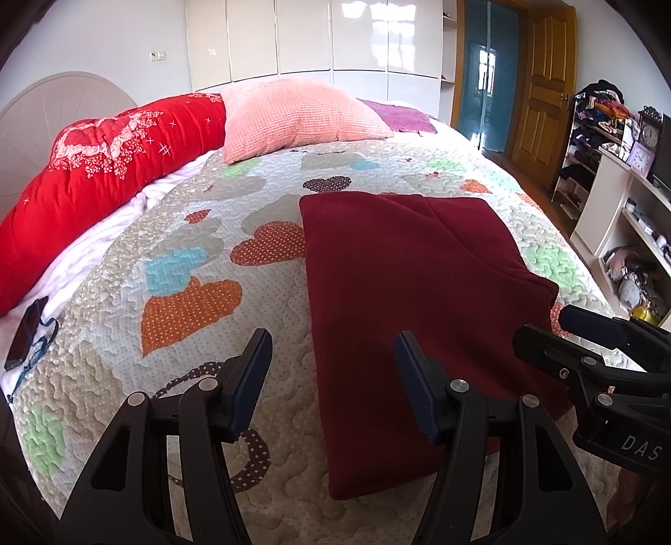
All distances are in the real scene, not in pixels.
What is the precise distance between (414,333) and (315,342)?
0.197ft

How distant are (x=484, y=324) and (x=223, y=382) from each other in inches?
5.65

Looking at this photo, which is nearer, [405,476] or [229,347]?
[405,476]

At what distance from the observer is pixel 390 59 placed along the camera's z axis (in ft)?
4.711

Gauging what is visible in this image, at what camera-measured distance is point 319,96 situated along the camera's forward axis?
1.649 ft

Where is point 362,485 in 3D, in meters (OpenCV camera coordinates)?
(0.015, 0.103, 0.095)

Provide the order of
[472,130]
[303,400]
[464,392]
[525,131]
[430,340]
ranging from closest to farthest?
[464,392] → [430,340] → [303,400] → [525,131] → [472,130]

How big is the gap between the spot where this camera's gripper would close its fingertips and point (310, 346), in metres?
0.069

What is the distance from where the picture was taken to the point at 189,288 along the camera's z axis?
0.243 meters

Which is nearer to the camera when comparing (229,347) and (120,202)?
(229,347)

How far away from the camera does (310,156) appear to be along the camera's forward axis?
49.5 cm

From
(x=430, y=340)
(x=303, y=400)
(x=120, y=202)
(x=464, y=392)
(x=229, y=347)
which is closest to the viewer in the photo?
(x=464, y=392)

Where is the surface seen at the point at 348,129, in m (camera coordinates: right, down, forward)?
(0.038, -0.348, 0.552)

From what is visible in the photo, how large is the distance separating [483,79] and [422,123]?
2.633m

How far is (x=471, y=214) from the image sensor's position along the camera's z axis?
0.217m

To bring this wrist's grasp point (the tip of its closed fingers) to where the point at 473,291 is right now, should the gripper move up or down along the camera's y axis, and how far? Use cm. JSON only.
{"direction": "up", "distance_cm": 2.4}

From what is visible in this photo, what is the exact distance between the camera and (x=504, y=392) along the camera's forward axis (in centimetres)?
11.2

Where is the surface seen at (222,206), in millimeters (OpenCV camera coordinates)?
(-174, -108, 374)

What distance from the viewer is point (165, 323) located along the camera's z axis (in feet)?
0.676

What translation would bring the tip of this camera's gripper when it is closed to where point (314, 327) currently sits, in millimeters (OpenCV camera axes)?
(-11, -1, 30)

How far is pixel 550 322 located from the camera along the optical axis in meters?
0.123

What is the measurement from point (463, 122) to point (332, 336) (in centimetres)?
325.8

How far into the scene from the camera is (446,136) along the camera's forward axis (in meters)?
0.678

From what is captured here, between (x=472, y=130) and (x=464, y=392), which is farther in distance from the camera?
(x=472, y=130)

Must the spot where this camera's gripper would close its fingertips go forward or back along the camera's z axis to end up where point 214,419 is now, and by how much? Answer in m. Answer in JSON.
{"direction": "back", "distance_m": 0.068}

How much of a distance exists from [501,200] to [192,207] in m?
0.530

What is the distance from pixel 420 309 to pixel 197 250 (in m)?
0.268
